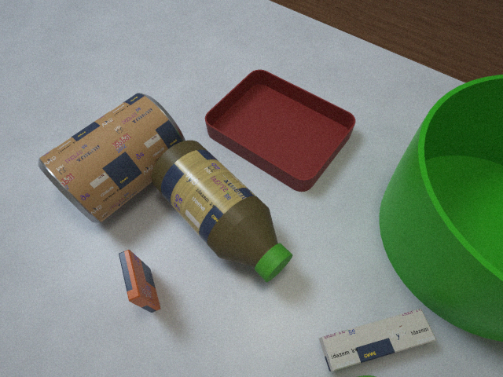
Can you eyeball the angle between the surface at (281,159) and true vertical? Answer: ~90°
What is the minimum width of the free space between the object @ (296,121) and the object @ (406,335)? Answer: ~0.129 meters
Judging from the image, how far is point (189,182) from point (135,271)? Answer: ~0.079 meters
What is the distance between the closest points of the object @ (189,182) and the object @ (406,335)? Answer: ~0.056 meters
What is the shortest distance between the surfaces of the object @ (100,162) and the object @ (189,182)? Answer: ~0.005 meters
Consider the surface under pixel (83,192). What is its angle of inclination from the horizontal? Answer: ~51°
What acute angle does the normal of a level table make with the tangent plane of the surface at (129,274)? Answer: ~89°
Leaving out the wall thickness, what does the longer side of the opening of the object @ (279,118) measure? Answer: ~0.132 meters
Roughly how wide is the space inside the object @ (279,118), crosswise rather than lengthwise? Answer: ~0.099 meters
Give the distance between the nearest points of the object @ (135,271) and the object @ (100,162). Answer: ~0.051 meters
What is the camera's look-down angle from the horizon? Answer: ~60°
